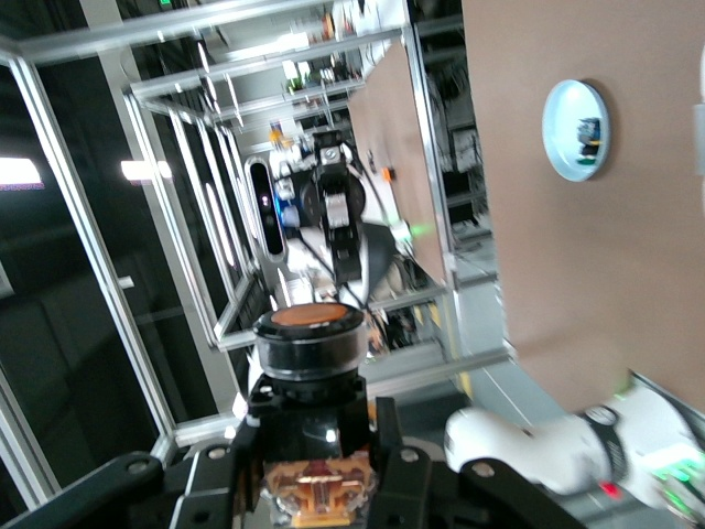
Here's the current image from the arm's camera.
the point at column 565, row 207 depth estimate - 90 centimetres
camera depth of the point at column 643, row 122 - 64 centimetres
the point at column 679, row 403 distance from viewpoint - 71 centimetres
